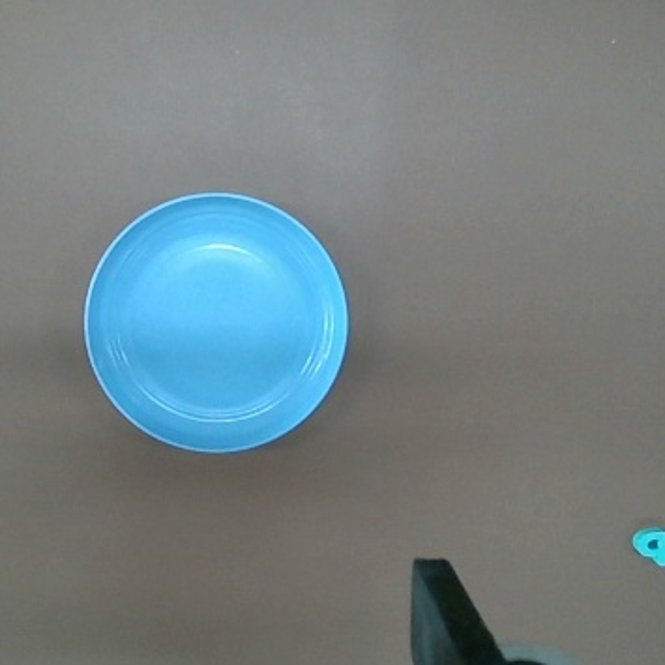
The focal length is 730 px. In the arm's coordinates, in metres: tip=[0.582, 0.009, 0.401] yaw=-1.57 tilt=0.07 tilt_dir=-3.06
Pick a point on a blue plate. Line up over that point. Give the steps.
Blue plate: at (216, 321)
Spot straight below the gripper: (229, 300)
Error right in the image: about -0.010 m
Error up in the image: about -0.016 m
Image right, in the arm's axes = (cos(yaw), sin(yaw)) = (cos(-1.57), sin(-1.57)) = (0.001, -1.000)
Image up, in the arm's axes = (-sin(yaw), cos(yaw)) = (1.000, 0.001)
Move = error right * image right + error up * image up = -0.010 * (0.001, -1.000) + (-0.016) * (1.000, 0.001) = (-0.016, 0.010) m
New position = tip + move = (0.582, 0.009) + (-0.016, 0.010) = (0.566, 0.019) m
Distance to move = sqrt((-0.016)^2 + 0.010^2) = 0.019 m
Lined up to begin with (within 0.02 m)? 0.019 < 0.02, so yes
